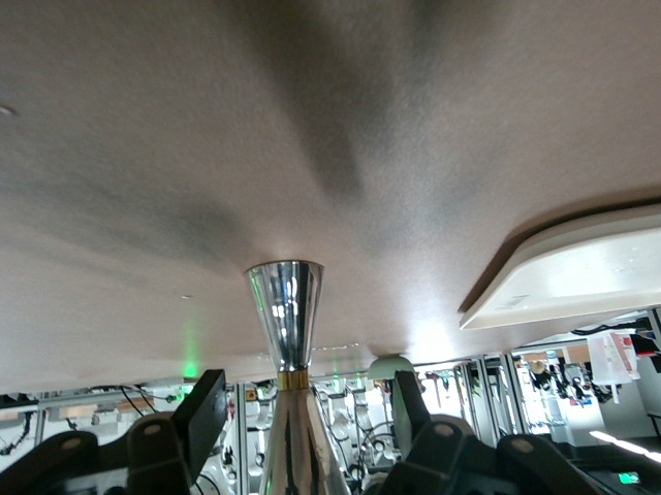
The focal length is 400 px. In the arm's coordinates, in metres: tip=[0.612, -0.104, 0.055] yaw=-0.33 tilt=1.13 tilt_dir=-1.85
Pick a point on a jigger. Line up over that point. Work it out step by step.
Jigger: at (287, 339)
Going straight down, the gripper lands at: (295, 273)
Error right in the picture ≈ -0.009 m
Error up in the picture ≈ -0.018 m
Picture right, in the arm's axes = (cos(yaw), sin(yaw)) = (cos(-0.33), sin(-0.33)) = (0.946, -0.324)
Picture up, in the arm's axes = (-sin(yaw), cos(yaw)) = (0.324, 0.946)
Move = error right × picture right + error up × picture up = -0.009 × (0.946, -0.324) + (-0.018) × (0.324, 0.946) = (-0.014, -0.014) m
New position = tip + move = (0.612, -0.104) + (-0.014, -0.014) = (0.598, -0.118) m
Distance to move = √((-0.014)² + (-0.014)²) = 0.01980 m
Already lined up (within 0.02 m)? 0.01980 < 0.02, so yes
